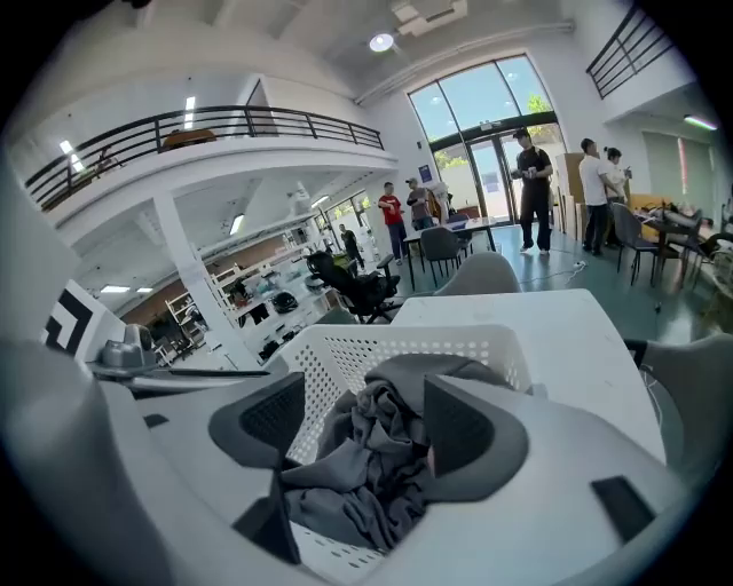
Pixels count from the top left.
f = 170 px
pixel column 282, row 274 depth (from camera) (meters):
2.290
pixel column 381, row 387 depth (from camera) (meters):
0.219
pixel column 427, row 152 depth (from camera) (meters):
3.591
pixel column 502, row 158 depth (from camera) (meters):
2.726
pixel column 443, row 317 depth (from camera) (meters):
0.552
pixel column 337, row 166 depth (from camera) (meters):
2.884
